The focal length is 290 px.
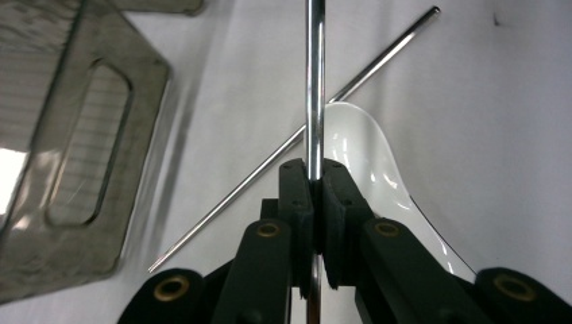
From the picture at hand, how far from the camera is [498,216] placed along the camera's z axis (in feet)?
0.514

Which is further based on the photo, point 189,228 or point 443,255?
point 189,228

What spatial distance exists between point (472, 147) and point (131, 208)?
8.22 inches

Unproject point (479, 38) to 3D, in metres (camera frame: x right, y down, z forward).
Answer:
(0.120, -0.077, 0.180)

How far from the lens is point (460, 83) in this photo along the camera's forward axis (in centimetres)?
17.6

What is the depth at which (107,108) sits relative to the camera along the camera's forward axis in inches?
6.04

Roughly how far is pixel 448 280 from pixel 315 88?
6.1 centimetres

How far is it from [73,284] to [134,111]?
9.8 cm

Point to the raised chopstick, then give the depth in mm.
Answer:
(313, 81), 89 mm

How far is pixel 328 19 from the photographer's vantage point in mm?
198

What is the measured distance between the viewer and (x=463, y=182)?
16.3cm

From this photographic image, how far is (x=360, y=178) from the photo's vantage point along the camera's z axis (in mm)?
160

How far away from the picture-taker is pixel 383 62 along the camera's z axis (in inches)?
7.31

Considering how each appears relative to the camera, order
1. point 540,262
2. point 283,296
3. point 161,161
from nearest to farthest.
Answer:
point 283,296
point 540,262
point 161,161

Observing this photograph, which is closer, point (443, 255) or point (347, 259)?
point (347, 259)

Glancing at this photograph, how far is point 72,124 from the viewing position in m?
0.134

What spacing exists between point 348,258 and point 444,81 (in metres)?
0.150

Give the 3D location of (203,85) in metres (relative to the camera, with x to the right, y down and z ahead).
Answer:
(-0.057, -0.053, 0.201)
